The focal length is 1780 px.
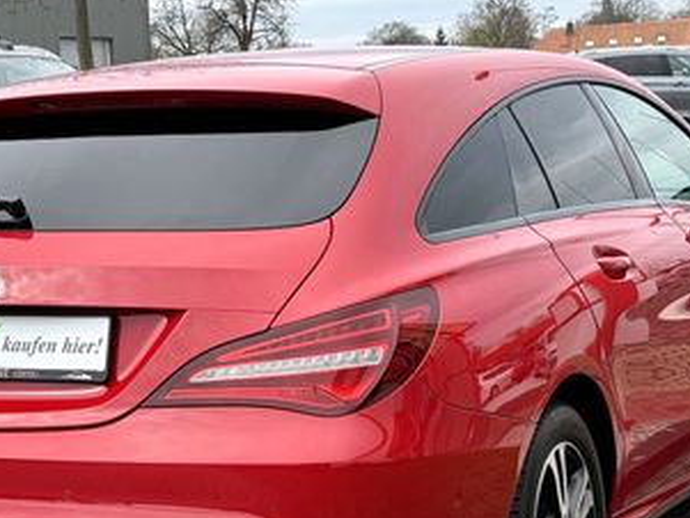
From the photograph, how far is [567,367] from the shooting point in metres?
4.51

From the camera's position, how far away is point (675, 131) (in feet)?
20.6

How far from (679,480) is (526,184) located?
1.28 metres

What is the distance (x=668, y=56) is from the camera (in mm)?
33448

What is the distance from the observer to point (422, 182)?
4.29m

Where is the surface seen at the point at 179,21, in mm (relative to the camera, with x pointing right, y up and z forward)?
(-4284, 6146, 46382)

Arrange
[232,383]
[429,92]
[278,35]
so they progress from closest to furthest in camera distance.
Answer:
1. [232,383]
2. [429,92]
3. [278,35]

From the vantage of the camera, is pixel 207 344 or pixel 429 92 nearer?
pixel 207 344

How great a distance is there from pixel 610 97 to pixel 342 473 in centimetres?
238

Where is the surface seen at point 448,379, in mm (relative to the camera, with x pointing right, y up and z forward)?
(230, -269, 3989)

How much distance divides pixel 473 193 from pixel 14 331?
1227 millimetres

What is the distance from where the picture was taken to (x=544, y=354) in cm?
439

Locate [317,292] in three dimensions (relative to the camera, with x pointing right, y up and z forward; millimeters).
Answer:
(-60, -73, 3895)

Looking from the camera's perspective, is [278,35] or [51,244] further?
[278,35]

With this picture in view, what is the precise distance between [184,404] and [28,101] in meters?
1.09

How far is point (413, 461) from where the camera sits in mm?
3870

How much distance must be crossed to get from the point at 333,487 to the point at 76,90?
132 centimetres

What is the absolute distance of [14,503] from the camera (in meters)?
3.89

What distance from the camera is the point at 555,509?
454cm

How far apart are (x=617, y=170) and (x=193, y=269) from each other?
1.98 meters

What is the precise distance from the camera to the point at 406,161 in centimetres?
428

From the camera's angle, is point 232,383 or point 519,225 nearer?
point 232,383

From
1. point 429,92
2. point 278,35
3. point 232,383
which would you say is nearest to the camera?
point 232,383
